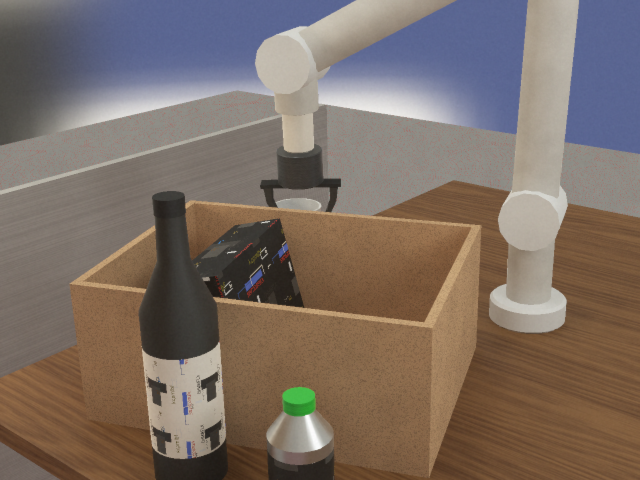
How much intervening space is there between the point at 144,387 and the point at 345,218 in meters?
0.343

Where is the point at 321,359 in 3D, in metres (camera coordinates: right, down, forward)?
(0.002, 0.121, 0.918)

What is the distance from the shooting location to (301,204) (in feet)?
4.882

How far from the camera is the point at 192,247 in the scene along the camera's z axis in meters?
1.248

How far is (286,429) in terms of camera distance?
0.822 m

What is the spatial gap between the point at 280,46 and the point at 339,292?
0.335 meters

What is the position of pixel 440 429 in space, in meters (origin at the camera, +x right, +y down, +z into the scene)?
(0.129, 0.202, 0.970)

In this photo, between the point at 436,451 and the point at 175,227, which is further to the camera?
the point at 436,451

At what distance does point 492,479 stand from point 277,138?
1.177 meters

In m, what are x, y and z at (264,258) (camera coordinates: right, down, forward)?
(-0.067, 0.022, 1.103)

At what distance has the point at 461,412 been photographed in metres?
1.043

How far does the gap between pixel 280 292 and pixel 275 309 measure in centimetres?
21.7

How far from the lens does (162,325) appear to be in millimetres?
849

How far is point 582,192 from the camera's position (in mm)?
4712

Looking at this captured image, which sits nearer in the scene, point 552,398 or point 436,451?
point 436,451

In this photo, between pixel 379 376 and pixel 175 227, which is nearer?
pixel 175 227

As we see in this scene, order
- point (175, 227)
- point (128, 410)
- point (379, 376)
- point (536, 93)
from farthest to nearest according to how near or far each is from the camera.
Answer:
point (536, 93) → point (128, 410) → point (379, 376) → point (175, 227)

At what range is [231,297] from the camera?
3.319ft

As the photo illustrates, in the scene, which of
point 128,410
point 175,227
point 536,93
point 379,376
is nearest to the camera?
point 175,227

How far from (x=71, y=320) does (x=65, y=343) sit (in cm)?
4.3

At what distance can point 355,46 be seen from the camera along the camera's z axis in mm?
1189

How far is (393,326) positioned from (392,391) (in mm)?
72

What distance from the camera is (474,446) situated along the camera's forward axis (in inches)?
38.51
